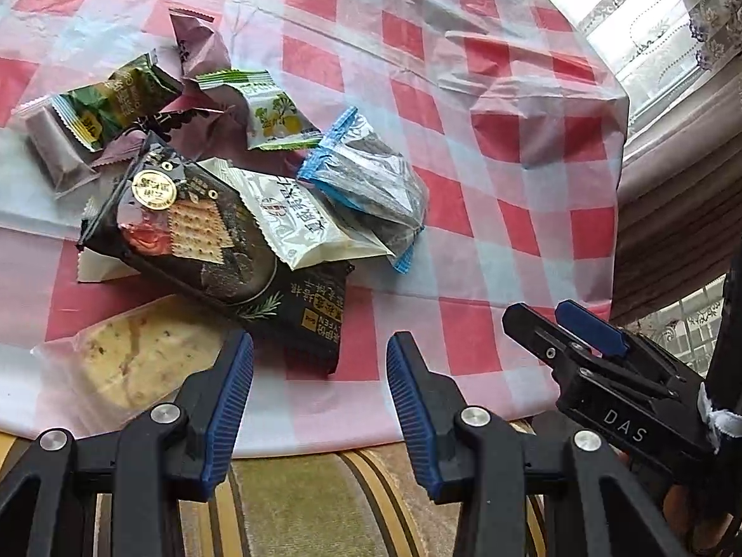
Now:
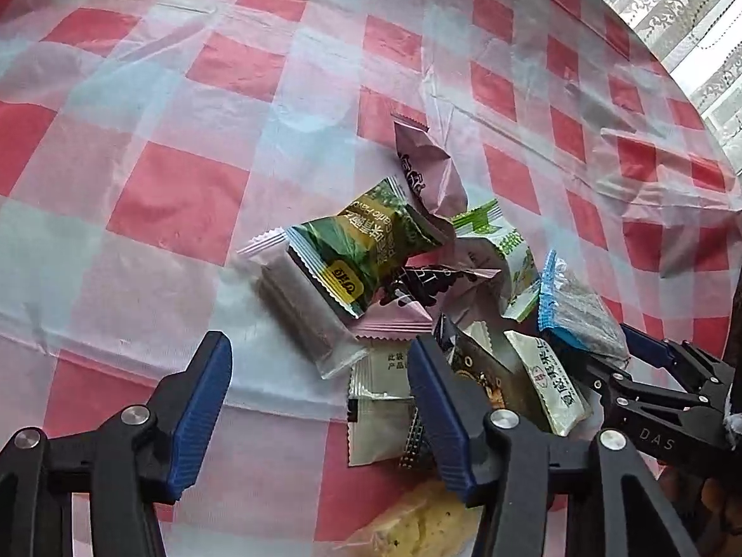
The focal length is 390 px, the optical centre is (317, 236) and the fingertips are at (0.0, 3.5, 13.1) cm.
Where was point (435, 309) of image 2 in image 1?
[171, 145]
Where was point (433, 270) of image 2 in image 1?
[170, 112]
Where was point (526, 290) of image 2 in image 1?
[291, 136]
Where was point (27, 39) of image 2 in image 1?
out of view
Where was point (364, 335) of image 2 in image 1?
[97, 165]
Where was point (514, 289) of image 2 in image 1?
[262, 127]
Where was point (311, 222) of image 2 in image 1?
[75, 90]
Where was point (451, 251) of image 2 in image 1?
[200, 103]
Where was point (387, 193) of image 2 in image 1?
[142, 61]
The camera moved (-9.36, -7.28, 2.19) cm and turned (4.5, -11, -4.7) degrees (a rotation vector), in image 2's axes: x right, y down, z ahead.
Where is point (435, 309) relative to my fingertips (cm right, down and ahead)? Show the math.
Match in image 1: (171, 145)
Lens distortion: too large to triangulate
Estimated depth: about 18.4 cm
Right of the camera: about 5.8 cm
Down from the camera: about 3.6 cm
From the fingertips = (right, down, depth) - fingertips = (5.8, 3.6, 18.4) - (0.0, 3.5, 13.1) = (5.8, 0.1, 5.3) cm
Between the fingers? no
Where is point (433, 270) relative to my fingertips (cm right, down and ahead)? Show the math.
Match in image 1: (170, 112)
Lens distortion: too large to triangulate
Estimated depth: about 18.6 cm
Right of the camera: about 5.7 cm
Down from the camera: about 1.7 cm
From the fingertips = (right, down, depth) - fingertips = (5.7, 1.7, 18.6) - (0.0, 3.5, 13.1) = (5.7, -1.8, 5.5) cm
Between the fingers? no
